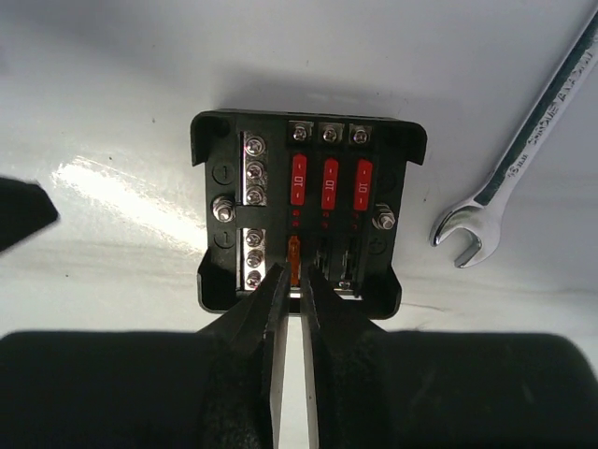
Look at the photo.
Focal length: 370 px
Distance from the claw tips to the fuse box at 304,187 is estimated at 3.4cm.
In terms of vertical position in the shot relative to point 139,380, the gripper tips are further up.
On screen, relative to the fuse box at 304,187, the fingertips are lower.
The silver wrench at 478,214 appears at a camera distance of 17.5cm.
